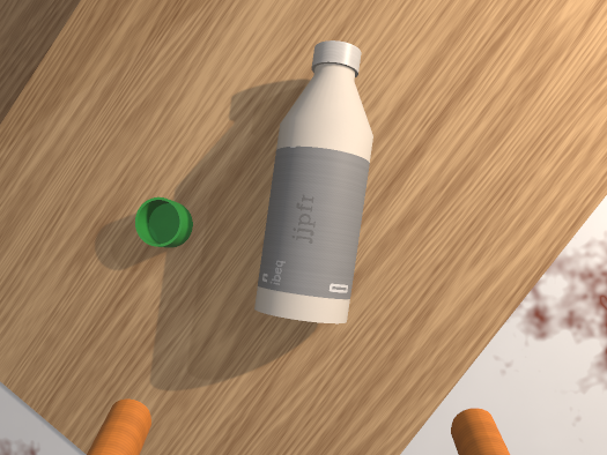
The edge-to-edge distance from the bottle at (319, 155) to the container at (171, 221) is 0.061 m.
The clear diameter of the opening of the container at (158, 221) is 0.031 m.
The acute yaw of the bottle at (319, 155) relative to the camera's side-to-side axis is 82 deg.
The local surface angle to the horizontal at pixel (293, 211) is 19 deg.
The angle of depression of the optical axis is 82 deg.
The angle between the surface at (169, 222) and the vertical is 90 deg.
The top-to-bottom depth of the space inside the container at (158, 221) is 0.018 m.
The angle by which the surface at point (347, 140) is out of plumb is 58 deg.
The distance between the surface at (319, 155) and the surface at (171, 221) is 0.130 m.
